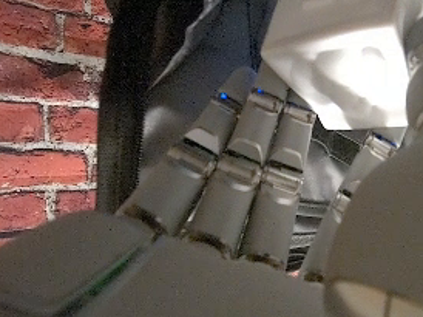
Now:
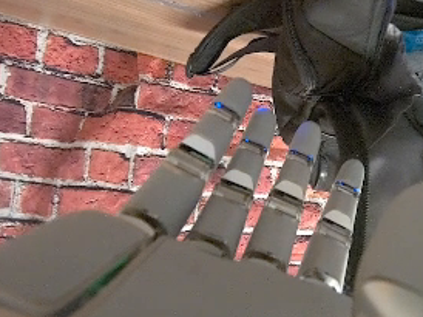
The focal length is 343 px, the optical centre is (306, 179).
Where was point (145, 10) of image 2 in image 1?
out of view
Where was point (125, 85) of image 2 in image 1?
out of view
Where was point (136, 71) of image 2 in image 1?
out of view
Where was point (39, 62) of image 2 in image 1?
out of view
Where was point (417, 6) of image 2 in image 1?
out of view
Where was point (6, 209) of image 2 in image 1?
out of view
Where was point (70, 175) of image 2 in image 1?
out of view
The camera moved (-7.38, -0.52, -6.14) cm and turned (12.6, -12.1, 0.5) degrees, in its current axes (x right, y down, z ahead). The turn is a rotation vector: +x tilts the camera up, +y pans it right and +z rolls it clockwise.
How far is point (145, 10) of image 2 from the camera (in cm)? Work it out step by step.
Same point in image 1: out of view, so can't triangulate
Depth by eye ≈ 50.5 cm
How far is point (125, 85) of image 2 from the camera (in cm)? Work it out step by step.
Same point in image 1: out of view, so can't triangulate
Depth by eye ≈ 70.6 cm
